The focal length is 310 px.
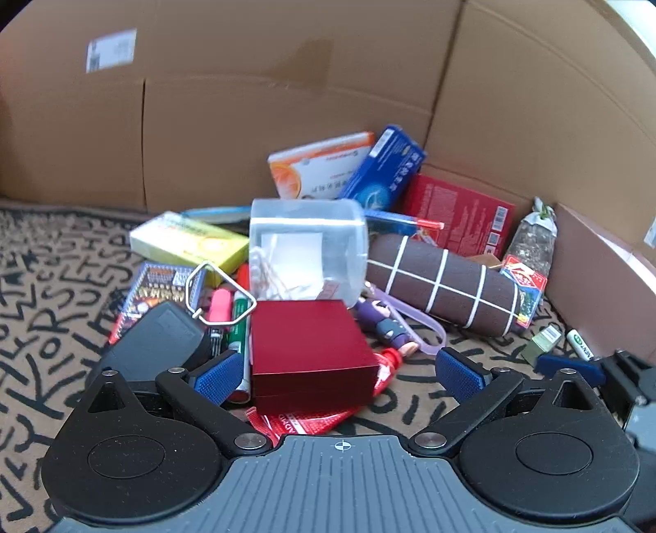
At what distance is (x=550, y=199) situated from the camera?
365mm

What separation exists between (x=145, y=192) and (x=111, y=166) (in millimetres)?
65

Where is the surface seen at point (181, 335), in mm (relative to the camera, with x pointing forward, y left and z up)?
(164, 95, -34)

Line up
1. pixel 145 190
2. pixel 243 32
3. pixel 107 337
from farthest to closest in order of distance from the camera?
1. pixel 145 190
2. pixel 243 32
3. pixel 107 337

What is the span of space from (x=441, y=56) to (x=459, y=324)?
0.291 meters

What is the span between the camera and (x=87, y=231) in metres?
0.278

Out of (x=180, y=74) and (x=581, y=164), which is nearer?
(x=180, y=74)

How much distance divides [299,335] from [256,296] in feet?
0.198

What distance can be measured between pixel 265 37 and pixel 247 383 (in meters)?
0.324

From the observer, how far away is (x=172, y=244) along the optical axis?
0.266 meters

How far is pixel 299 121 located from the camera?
0.300m

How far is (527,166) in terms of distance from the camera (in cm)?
33.8

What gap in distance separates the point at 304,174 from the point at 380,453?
306 millimetres

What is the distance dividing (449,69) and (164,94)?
1.062 feet

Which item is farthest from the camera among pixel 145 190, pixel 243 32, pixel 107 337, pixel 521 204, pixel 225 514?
pixel 521 204

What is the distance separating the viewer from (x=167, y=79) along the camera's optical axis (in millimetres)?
248

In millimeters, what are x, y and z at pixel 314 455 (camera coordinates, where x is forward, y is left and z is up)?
(57, 5, -37)

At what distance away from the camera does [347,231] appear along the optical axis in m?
0.218

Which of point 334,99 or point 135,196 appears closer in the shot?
point 334,99

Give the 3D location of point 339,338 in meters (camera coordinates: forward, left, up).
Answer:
(0.186, 0.000, -0.036)

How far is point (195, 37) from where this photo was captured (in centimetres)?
22.6

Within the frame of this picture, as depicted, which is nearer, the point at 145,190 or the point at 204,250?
the point at 204,250

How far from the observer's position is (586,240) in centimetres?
30.5
